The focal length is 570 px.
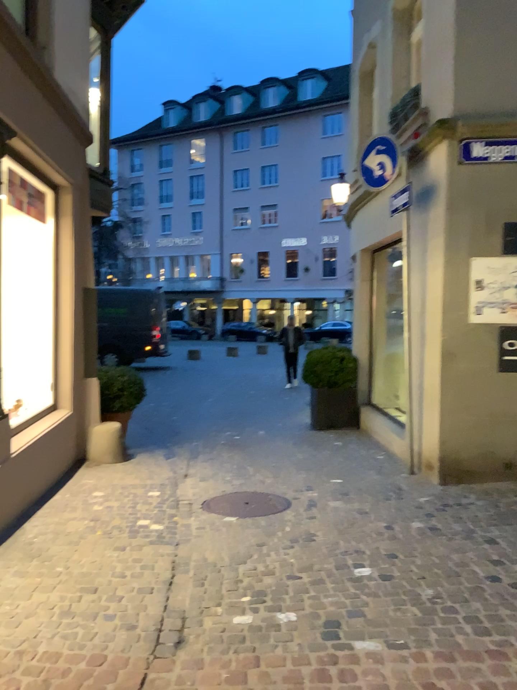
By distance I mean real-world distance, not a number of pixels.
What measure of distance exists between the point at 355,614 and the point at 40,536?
220cm

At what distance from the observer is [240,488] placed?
16.3 feet

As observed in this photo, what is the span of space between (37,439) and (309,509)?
222 centimetres

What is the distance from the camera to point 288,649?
2.43 metres

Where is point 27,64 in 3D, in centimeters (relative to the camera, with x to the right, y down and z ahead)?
(-160, -189, 395)

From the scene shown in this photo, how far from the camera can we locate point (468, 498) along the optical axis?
448cm

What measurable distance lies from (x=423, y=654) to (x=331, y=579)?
779 mm

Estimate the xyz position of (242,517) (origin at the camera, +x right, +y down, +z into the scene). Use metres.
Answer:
(-0.11, 1.34, 4.22)

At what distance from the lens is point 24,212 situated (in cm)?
464

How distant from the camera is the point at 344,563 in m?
3.29

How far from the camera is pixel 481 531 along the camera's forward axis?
3770 millimetres

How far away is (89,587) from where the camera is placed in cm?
303

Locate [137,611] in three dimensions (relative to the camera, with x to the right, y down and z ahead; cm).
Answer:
(-59, 134, 278)

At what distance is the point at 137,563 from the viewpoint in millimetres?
3387

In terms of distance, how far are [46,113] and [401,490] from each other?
4.24 metres

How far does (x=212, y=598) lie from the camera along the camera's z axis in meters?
2.93
